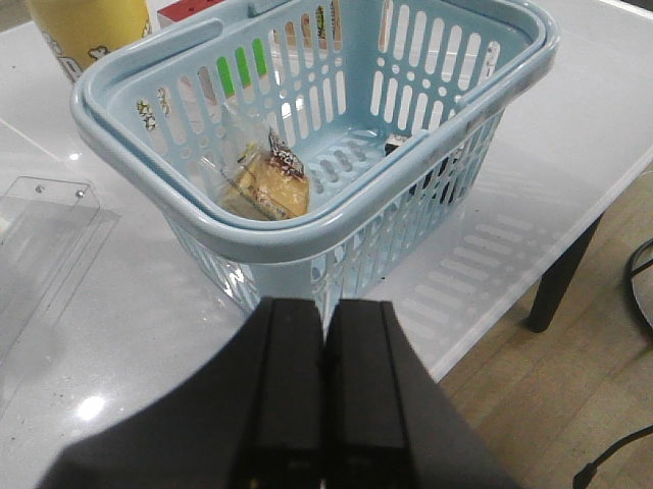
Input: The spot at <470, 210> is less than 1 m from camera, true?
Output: Yes.
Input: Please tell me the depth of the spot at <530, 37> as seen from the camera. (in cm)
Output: About 37.8 cm.
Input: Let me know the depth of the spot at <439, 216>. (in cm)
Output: About 46.4 cm.
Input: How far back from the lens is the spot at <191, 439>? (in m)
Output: About 0.065 m.
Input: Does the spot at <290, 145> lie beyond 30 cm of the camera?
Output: Yes.
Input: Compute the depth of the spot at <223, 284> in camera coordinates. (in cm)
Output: About 42.4 cm.
